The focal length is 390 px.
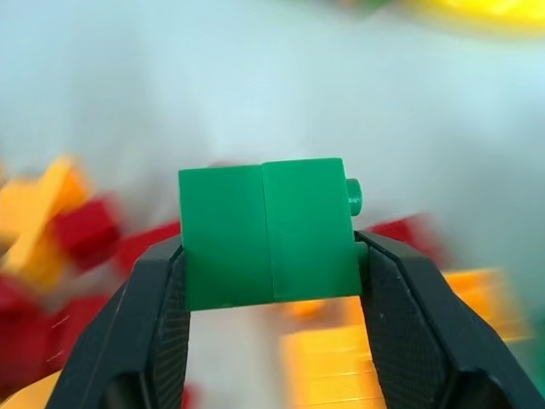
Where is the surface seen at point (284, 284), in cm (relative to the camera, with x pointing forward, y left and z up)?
(8.8, -0.3, -1.8)

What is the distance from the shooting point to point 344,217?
92 millimetres

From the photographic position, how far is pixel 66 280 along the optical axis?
16.3cm

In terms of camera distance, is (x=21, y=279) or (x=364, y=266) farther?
(x=21, y=279)

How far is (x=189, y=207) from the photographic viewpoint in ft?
0.300

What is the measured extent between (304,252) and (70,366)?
2.02 inches

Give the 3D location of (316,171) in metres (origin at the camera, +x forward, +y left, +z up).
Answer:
(0.095, -0.010, 0.008)

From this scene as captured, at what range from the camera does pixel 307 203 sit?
92 millimetres

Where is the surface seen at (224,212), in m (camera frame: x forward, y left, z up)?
(0.091, 0.011, -0.002)

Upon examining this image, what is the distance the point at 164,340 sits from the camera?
0.065 meters

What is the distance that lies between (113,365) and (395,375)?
0.051 m

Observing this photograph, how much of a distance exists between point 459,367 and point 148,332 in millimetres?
47

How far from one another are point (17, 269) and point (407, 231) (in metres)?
0.157

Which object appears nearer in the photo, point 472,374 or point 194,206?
point 472,374

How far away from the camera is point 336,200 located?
0.093 metres

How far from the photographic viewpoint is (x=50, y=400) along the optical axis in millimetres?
55

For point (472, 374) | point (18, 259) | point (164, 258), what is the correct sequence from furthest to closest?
point (18, 259)
point (164, 258)
point (472, 374)

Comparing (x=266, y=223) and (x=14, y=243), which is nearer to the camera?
(x=266, y=223)

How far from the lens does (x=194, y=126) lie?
211 mm

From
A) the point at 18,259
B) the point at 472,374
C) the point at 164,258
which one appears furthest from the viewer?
the point at 18,259

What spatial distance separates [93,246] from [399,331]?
13.0cm

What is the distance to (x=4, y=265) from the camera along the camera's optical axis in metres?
0.143

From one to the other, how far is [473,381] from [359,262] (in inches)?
1.44
